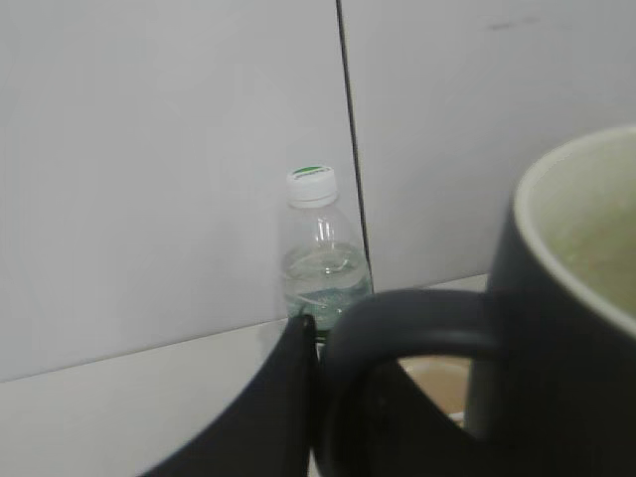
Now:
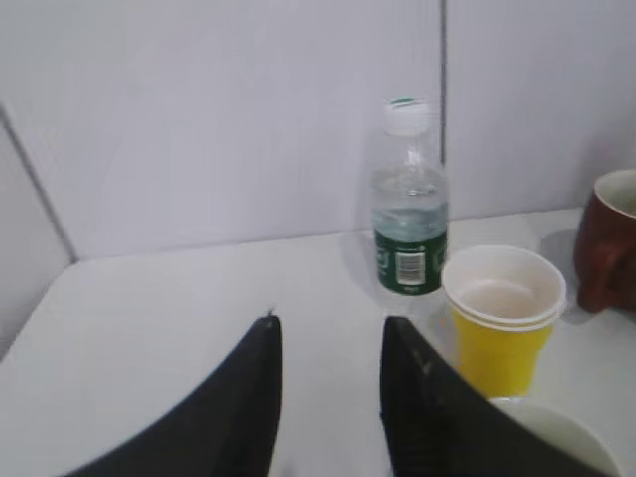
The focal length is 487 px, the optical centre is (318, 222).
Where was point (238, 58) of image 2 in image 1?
[124, 139]
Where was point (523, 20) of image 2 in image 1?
[421, 87]
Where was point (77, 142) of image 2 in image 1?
out of view
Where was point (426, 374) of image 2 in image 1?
on the gripper
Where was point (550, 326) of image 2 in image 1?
hidden
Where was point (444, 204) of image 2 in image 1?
[364, 280]
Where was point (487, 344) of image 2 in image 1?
hidden
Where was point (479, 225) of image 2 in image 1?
hidden
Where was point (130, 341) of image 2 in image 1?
out of view
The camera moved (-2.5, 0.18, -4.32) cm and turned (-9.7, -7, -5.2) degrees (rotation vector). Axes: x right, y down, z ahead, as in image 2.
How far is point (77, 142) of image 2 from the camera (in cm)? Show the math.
Match in image 1: out of view, so can't triangulate
Depth by eye: about 45.6 cm
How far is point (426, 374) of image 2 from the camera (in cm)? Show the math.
Match in image 1: it moves with the camera, so can't triangulate
Depth by eye: about 8.9 cm
